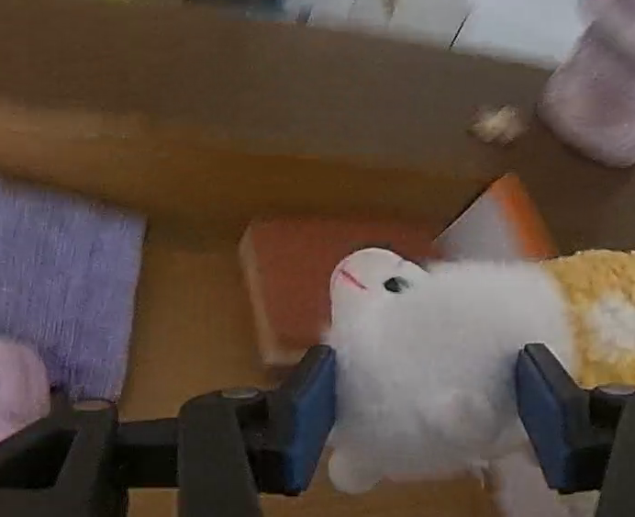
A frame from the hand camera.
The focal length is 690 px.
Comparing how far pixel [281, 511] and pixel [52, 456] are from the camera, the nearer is pixel [52, 456].
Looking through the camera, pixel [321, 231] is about 33 cm away.
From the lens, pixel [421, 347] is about 14 cm away.
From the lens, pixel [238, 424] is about 10 cm away.
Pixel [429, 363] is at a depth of 14 cm.
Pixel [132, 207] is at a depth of 32 cm.
